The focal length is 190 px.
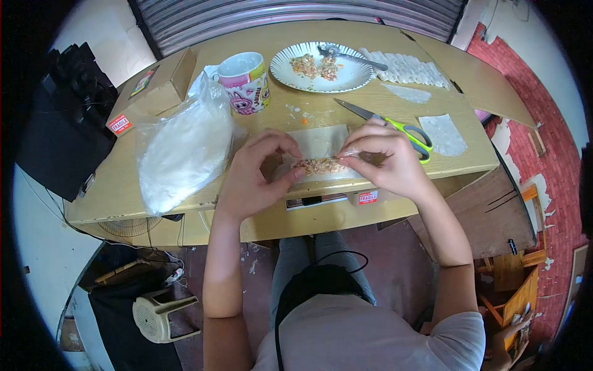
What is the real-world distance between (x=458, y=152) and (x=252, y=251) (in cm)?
120.4

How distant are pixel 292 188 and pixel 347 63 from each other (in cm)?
33.7

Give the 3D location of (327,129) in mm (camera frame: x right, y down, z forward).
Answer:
(37, -101, 302)

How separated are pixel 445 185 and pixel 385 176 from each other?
44.6cm

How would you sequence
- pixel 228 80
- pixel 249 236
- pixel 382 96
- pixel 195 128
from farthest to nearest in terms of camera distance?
pixel 249 236 → pixel 382 96 → pixel 195 128 → pixel 228 80

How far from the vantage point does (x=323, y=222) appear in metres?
0.725

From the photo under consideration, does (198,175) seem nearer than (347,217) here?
Yes

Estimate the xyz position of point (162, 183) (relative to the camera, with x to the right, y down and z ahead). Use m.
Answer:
(-0.238, -0.011, 0.252)

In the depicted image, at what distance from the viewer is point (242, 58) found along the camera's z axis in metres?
0.270

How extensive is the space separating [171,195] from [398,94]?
0.487 meters

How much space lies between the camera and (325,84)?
34.8 cm

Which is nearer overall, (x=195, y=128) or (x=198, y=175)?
(x=198, y=175)

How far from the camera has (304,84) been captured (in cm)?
35.0

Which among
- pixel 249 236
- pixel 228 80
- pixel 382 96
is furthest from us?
pixel 249 236

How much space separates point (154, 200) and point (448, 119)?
0.619m

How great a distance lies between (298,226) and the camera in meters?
0.720

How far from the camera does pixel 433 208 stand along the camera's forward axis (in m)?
0.225

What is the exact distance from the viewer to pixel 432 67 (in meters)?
0.379

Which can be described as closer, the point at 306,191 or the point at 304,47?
the point at 306,191

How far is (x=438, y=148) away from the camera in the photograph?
0.969ft

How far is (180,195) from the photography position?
25.5 cm

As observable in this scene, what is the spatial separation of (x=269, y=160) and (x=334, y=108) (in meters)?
0.156

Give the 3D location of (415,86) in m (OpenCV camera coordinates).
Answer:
(0.270, -0.255, 0.356)
